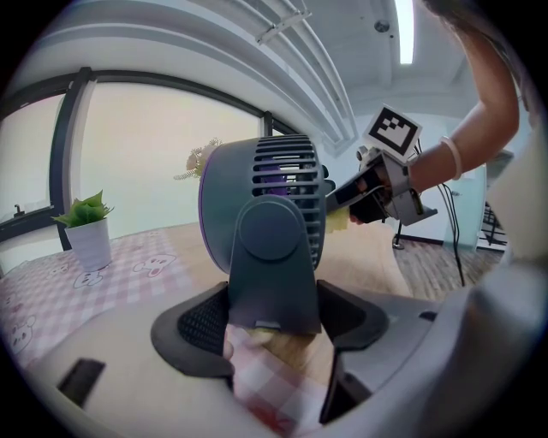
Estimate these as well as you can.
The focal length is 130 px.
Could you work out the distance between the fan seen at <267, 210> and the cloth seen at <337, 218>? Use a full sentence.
The distance separating the fan seen at <267, 210> and the cloth seen at <337, 218> is roughly 6.5 in.

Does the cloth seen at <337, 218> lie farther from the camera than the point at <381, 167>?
Yes

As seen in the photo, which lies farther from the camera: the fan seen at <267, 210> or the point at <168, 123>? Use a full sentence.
From the camera's viewpoint, the farther of the fan seen at <267, 210> and the point at <168, 123> is the point at <168, 123>.

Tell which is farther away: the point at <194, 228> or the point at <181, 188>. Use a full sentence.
Of the pair the point at <194, 228> and the point at <181, 188>, the one farther out is the point at <181, 188>.

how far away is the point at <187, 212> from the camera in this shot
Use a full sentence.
Along the camera's viewing axis, the point at <187, 212> is 33.8 in out.

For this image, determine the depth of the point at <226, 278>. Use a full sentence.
Relative to the camera, the point at <226, 278> sits at a depth of 7.0 in.

